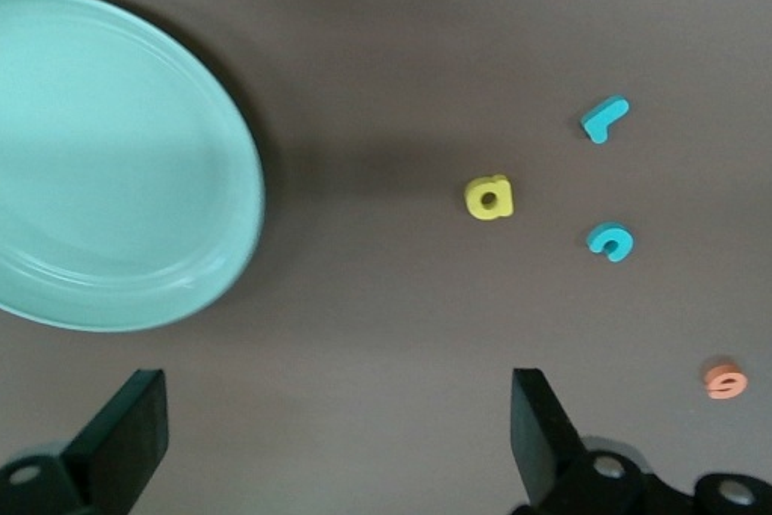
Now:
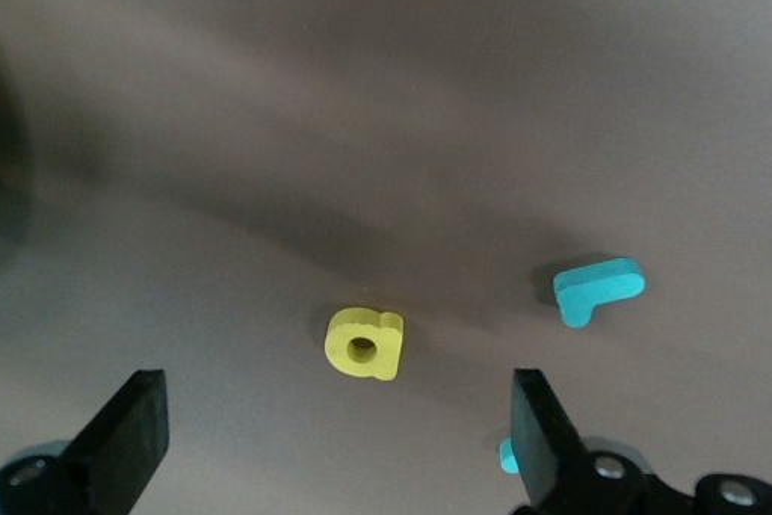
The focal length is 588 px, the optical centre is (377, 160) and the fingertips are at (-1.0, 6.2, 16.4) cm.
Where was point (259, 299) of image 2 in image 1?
[422, 192]
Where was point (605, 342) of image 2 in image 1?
[621, 144]
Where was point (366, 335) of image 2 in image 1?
[489, 190]
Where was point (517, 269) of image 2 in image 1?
[558, 121]
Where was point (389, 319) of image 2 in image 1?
[498, 177]
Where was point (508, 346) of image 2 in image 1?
[570, 167]
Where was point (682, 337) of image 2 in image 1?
[663, 129]
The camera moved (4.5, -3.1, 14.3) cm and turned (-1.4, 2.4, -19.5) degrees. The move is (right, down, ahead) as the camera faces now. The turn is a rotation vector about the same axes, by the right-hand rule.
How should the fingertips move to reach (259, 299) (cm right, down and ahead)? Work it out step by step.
Same point in image 1: (422, 192)
Lens distortion: small
Without the rotation = (422, 192) rotated by (1.4, -2.4, 19.5) degrees = (387, 187)
Shift in x = 387 − 259 = 128 px
Pixels from centre = 387 − 377 = 10 px
Depth = (focal length × move right − pixels from centre × move ahead) ÷ shift = (588 × 4.5 − 10 × 14.3) ÷ 128 = (2646 − 143) ÷ 128 = 2503 ÷ 128 = 19.6 cm
Right of the camera = (x − centre x) × depth ÷ focal length = (259 − 377) × 19.6 ÷ 588 = -3.9 cm
Down from the camera = (y − centre y) × depth ÷ focal length = (299 − 160) × 19.6 ÷ 588 = 4.6 cm
From the fingertips = (right, down, depth) − fingertips = (-3.9, 4.6, 19.6) − (-1.0, 6.2, 16.4) = (-2.9, -1.6, 3.2) cm
If I closed now, would that point be between the fingertips? no
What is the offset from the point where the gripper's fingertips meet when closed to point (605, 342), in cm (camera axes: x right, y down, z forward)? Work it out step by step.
Same point in image 1: (621, 144)
Lens distortion: small
Without the rotation = (621, 144) rotated by (1.4, -2.4, 19.5) degrees = (587, 207)
Shift in y = 207 − 342 = -135 px
Pixels from centre = 207 − 160 = 47 px
Depth = (focal length × move down − pixels from centre × move ahead) ÷ shift = (588 × (-3.1) − 47 × 14.3) ÷ (-135) = (-1822.8 − 672.1) ÷ (-135) = -2494.9 ÷ (-135) = 18.5 cm
Right of the camera = (x − centre x) × depth ÷ focal length = (605 − 377) × 18.5 ÷ 588 = 7.2 cm
Down from the camera = (y − centre y) × depth ÷ focal length = (342 − 160) × 18.5 ÷ 588 = 5.7 cm
From the fingertips = (right, down, depth) − fingertips = (7.2, 5.7, 18.5) − (-1.0, 6.2, 16.4) = (8.2, -0.5, 2.1) cm
If I closed now, would that point be between the fingertips? no
